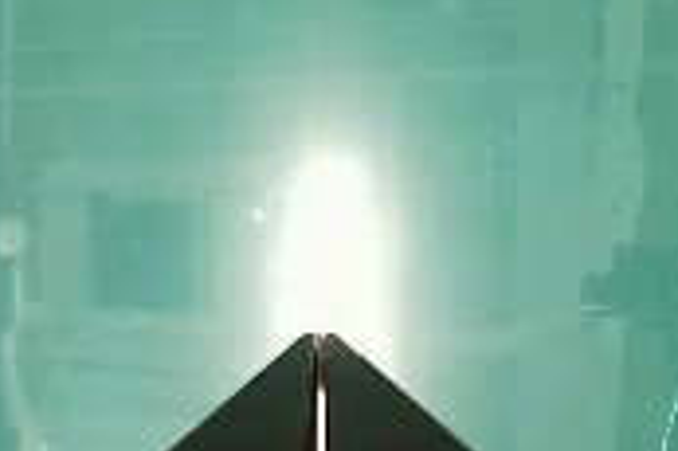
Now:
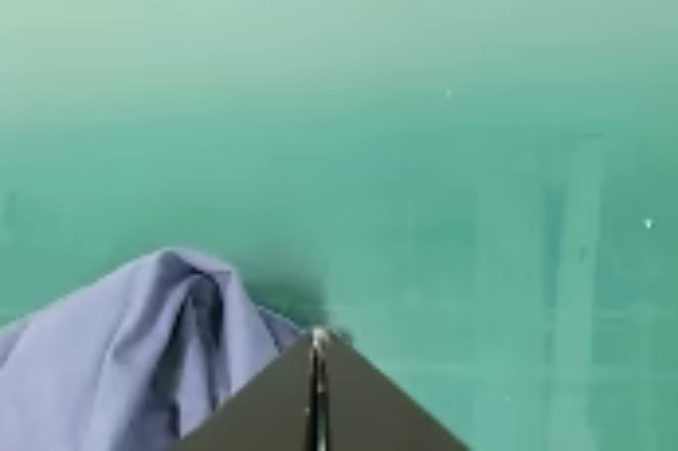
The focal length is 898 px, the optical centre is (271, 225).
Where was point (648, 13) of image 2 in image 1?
out of view
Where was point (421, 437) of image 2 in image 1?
on the gripper
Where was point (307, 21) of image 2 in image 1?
out of view
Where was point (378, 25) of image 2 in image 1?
out of view
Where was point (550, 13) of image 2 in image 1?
out of view
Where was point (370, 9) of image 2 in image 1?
out of view
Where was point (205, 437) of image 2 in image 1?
on the gripper
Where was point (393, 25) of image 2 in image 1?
out of view
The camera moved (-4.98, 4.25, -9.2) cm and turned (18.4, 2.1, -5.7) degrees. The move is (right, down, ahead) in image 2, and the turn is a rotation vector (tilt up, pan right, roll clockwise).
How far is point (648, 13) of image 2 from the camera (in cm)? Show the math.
In image 1: out of view, so can't triangulate
Depth by eye ≈ 59.1 cm
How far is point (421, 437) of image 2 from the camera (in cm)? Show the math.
In image 1: it moves with the camera, so can't triangulate
Depth by eye ≈ 12.0 cm
